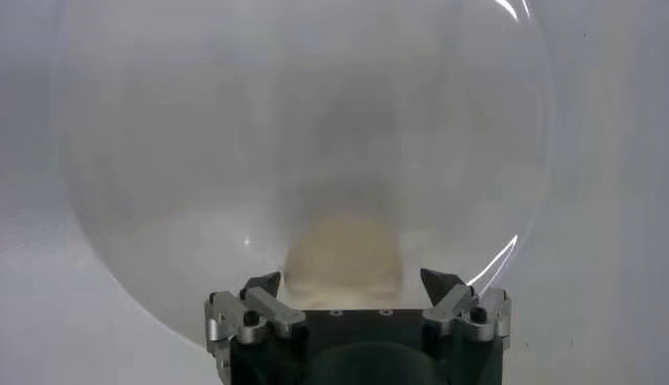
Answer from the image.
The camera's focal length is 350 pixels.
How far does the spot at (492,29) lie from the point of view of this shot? Maybe 22.7 centimetres.
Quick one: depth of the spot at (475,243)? Somewhere near 25.7 centimetres.
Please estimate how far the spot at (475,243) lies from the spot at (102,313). About 26.5 centimetres.
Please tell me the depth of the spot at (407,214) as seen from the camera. It's roughly 24.6 centimetres from the lens.
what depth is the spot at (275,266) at The depth is 25.2 centimetres.
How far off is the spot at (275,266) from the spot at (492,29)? Around 22.1 centimetres.
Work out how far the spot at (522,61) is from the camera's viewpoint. Approximately 23.2 centimetres.
